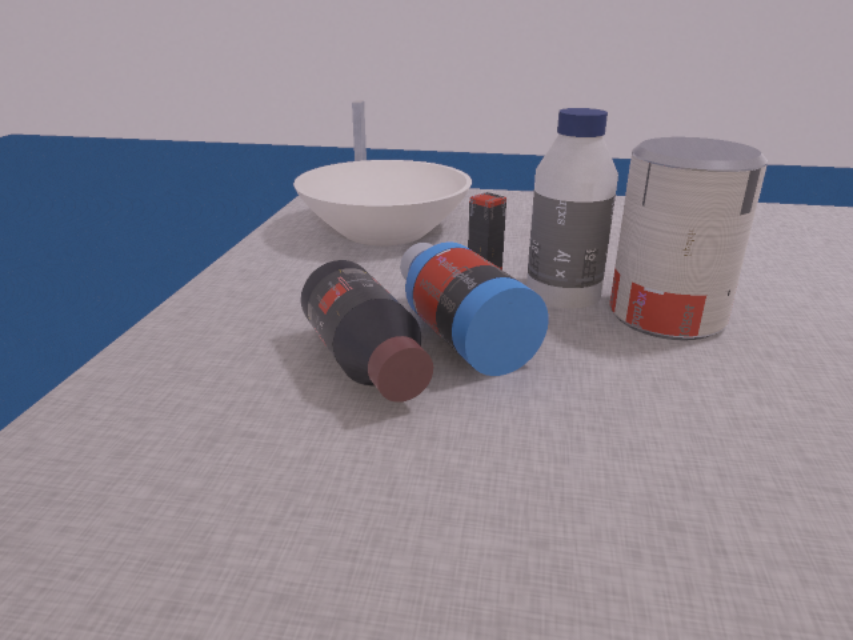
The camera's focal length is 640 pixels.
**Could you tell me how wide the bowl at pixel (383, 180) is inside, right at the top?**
14.4 cm

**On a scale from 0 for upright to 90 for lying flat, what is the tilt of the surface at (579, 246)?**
0 degrees

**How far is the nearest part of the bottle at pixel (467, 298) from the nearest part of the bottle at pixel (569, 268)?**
4.4 cm

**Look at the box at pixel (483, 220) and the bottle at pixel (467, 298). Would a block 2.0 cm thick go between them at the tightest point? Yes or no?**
yes

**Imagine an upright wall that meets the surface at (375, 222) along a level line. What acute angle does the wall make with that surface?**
38 degrees

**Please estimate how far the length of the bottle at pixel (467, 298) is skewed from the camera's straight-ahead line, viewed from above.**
26 degrees

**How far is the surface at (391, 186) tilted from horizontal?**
49 degrees

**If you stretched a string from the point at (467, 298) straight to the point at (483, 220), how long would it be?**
11.6 cm

